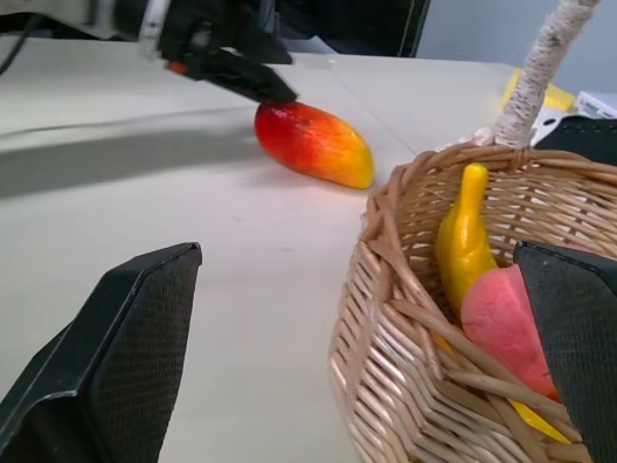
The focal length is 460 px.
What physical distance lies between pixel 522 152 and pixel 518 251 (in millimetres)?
195

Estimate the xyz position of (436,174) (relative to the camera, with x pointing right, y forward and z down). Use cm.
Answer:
(7.2, 26.0, -3.2)

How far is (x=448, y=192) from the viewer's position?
10.67 inches

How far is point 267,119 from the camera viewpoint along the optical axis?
38.4cm

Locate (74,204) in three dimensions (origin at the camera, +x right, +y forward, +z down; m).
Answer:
(-0.165, 0.327, -0.019)

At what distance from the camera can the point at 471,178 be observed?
25.4cm

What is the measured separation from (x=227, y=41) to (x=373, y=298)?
0.235 m

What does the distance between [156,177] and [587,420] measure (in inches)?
13.75

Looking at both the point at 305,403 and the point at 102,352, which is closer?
the point at 102,352

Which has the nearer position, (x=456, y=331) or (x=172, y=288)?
(x=172, y=288)

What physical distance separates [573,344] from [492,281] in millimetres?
134

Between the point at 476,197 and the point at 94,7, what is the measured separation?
27.8cm

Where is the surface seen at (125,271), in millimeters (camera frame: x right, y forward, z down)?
(-30, 75, 7)

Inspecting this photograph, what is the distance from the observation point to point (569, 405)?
0.081m

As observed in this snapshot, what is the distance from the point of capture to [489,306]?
20.3cm

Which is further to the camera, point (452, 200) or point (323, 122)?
point (323, 122)

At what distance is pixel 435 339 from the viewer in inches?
6.03

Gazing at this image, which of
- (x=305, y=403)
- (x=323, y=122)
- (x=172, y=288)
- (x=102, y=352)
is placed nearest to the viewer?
(x=102, y=352)

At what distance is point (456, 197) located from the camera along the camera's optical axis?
276 millimetres

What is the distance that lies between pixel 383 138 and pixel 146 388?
0.471m

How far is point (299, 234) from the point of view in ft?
1.117

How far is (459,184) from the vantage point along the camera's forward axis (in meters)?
0.274

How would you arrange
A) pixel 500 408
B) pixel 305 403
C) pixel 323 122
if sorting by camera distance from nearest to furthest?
pixel 500 408 → pixel 305 403 → pixel 323 122
